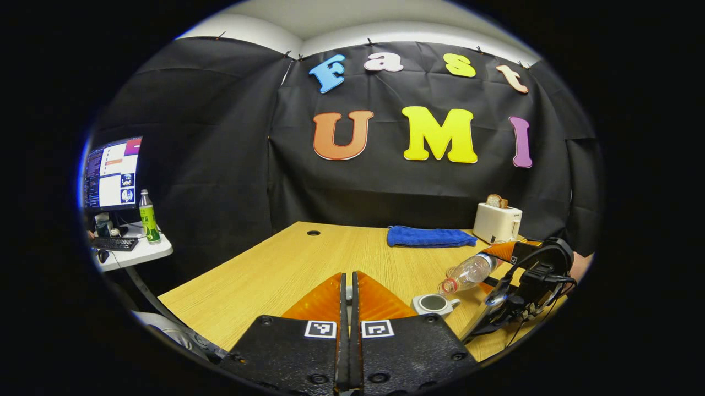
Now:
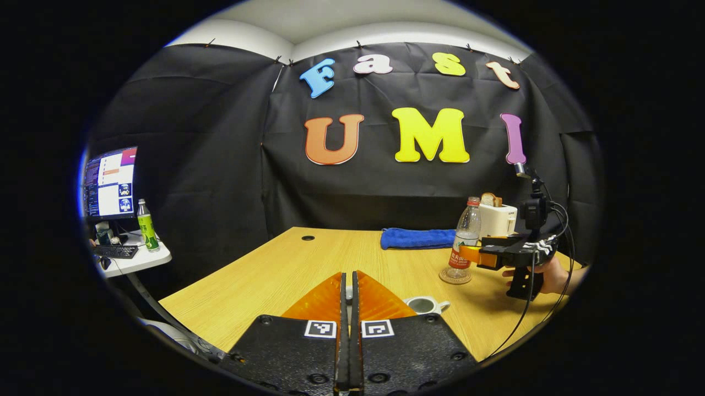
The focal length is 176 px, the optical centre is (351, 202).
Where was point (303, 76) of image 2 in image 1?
[312, 71]
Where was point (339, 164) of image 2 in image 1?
[347, 159]
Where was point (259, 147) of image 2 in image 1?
[266, 140]
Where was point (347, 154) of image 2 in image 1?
[356, 150]
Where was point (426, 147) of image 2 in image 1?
[435, 146]
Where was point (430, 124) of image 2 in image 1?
[440, 123]
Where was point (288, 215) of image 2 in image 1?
[294, 210]
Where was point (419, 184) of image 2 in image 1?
[427, 183]
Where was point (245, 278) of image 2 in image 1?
[250, 273]
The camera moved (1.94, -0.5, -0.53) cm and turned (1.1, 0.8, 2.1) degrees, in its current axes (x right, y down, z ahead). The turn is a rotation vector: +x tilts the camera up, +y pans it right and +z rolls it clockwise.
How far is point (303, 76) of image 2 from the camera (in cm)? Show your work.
Same point in image 1: (312, 71)
Lens distortion: too large to triangulate
Depth ~ 84.5 cm
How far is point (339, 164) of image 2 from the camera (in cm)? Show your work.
Same point in image 1: (347, 159)
Lens distortion: small
Corrected for the turn = (347, 159) rotated by (-1.1, -0.8, -2.1) degrees = (343, 163)
Parallax in x = 343 - 339 = 4 px, too small to triangulate
Depth ~ 80.2 cm
